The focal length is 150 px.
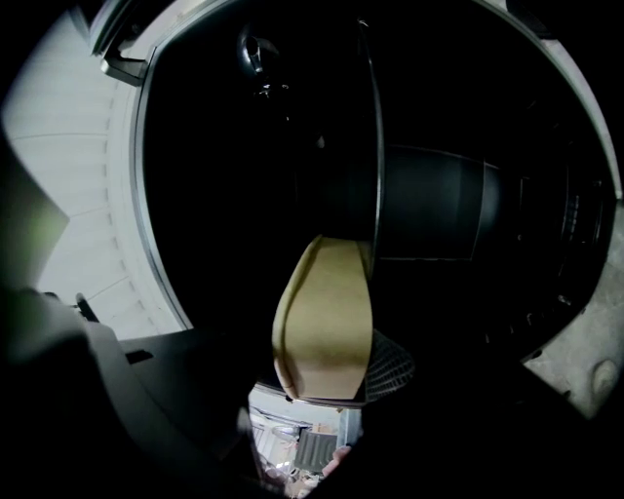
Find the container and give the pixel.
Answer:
(324, 317)

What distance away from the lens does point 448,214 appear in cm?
30.8
